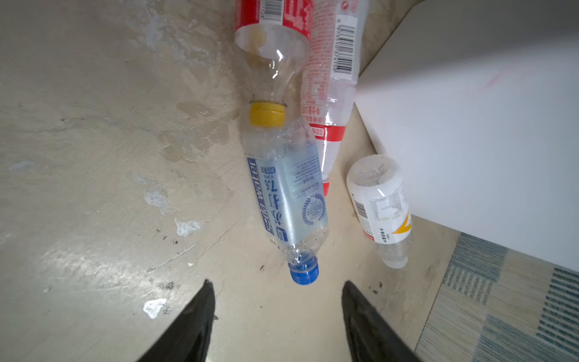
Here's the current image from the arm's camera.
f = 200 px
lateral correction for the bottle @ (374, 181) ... Right.
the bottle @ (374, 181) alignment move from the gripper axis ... Right by 11.3 cm, then down by 2.7 cm.
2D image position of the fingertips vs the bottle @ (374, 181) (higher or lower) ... Lower.
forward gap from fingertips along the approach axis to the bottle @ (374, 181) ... 15.1 cm.
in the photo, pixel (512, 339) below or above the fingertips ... Below.
